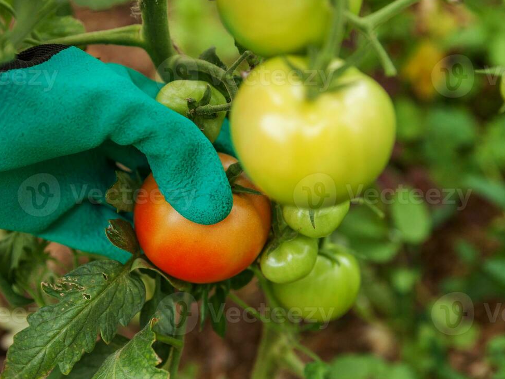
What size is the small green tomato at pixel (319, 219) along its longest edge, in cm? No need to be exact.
3 centimetres.
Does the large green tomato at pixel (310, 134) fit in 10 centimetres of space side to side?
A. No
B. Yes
B
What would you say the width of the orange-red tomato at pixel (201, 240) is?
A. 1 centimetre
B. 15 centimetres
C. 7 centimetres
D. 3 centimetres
C
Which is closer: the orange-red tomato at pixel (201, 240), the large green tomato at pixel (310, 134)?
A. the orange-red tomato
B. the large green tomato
B
